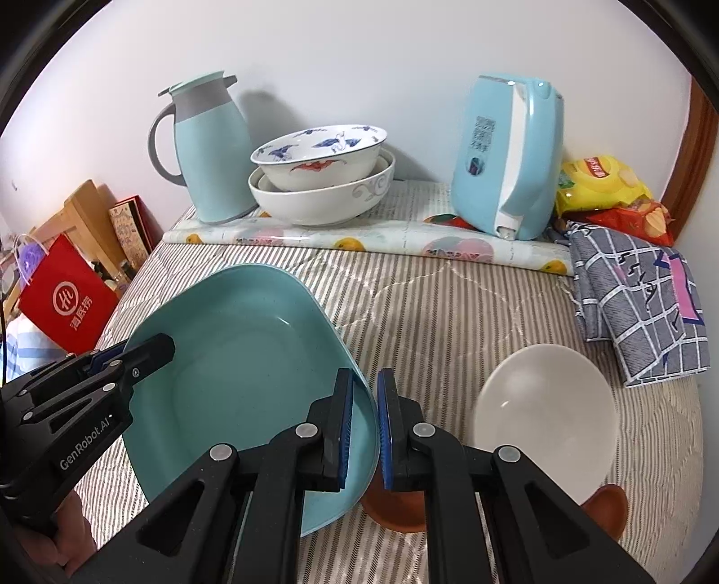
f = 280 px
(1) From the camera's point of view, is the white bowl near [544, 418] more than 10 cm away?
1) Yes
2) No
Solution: 1
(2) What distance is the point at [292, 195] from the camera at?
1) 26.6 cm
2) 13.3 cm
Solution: 1
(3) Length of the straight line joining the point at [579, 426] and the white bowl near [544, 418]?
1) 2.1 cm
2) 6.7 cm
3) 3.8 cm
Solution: 3
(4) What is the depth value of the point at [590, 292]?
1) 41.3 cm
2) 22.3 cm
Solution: 2
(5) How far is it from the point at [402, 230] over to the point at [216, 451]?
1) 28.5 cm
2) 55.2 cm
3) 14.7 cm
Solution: 1
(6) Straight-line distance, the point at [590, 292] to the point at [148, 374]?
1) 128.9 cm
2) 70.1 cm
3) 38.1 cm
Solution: 3
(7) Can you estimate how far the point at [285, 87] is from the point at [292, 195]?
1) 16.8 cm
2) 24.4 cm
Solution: 2
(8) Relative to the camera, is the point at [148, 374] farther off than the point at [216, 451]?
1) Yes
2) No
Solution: 1
